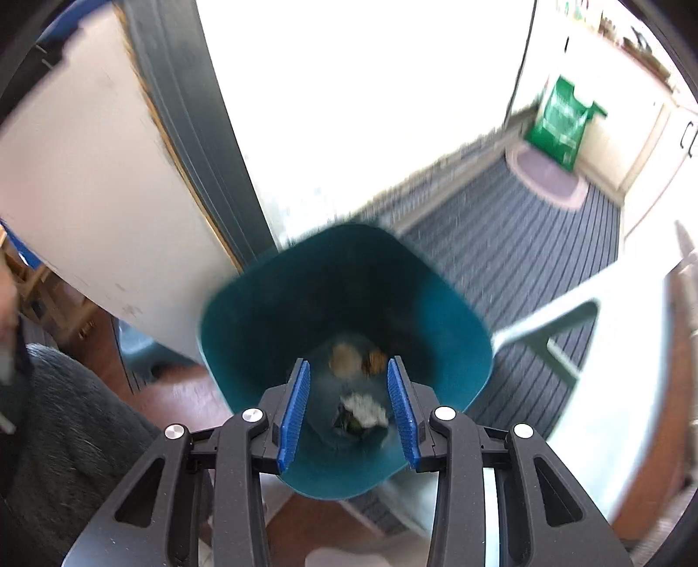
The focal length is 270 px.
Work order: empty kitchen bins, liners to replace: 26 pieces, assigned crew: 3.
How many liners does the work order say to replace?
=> The work order says to replace 26 liners.
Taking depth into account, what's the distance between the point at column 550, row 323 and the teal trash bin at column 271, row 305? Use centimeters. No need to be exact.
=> approx 32 centimeters
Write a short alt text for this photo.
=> Gripper with blue fingertips above a nearly empty teal bin
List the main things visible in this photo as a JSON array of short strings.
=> ["teal bin", "gripper with blue-tipped fingers", "green plastic bag", "striped dark floor covering", "small oval mat", "white cabinets", "dark grey fabric"]
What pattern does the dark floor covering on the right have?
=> Parallel stripes
